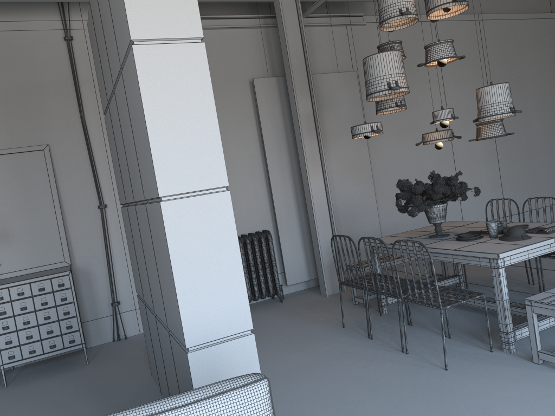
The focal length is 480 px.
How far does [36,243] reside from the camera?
5.41 meters

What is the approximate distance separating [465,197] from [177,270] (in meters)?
3.17

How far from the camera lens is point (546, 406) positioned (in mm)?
2893

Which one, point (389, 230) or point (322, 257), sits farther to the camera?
point (389, 230)

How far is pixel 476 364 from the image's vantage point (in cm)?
360

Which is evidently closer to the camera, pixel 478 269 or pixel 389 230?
pixel 478 269

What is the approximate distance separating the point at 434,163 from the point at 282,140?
282cm

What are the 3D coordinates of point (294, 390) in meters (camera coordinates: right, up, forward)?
(0.13, -1.40, 3.68)

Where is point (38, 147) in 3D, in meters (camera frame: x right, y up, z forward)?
(-2.74, 0.70, 5.50)

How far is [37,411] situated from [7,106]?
131 inches

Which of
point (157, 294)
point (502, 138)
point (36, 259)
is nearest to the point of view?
point (157, 294)

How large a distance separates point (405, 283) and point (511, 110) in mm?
1786

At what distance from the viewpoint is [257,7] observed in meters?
6.49

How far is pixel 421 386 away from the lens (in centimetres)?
340

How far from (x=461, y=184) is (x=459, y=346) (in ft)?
5.12

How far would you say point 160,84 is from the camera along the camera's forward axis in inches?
99.4

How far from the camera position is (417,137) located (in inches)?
304

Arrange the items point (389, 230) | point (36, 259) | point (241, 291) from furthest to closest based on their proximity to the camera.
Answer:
point (389, 230) → point (36, 259) → point (241, 291)

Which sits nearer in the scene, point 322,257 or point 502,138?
point 322,257

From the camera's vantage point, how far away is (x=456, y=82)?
26.5 ft

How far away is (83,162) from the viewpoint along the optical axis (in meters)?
5.73

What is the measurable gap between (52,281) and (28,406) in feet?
4.08

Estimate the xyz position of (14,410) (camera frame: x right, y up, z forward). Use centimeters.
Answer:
(-229, -177, 418)
